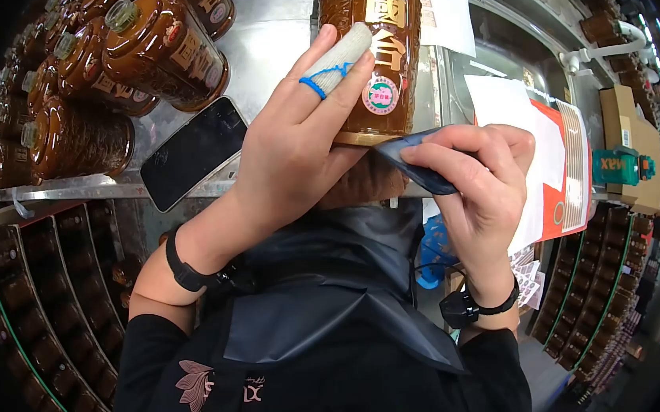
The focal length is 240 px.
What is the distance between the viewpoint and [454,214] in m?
0.160

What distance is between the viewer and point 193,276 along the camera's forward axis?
21.5cm

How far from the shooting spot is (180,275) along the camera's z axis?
0.213 m

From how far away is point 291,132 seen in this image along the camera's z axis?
140 millimetres

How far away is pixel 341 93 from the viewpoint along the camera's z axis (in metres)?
0.143

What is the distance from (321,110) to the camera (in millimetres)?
142

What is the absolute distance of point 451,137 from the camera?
140mm

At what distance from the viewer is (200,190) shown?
26.5 centimetres

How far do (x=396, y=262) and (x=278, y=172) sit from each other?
279 millimetres

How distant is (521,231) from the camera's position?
329 millimetres

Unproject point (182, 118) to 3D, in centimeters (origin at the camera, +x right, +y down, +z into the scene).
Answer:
(-18.8, -11.1, 25.4)

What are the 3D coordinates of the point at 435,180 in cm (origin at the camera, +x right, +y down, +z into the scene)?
(6.6, -1.6, 14.2)

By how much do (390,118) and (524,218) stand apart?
33.9 centimetres

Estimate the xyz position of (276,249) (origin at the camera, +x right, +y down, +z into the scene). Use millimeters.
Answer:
(-73, 60, 324)
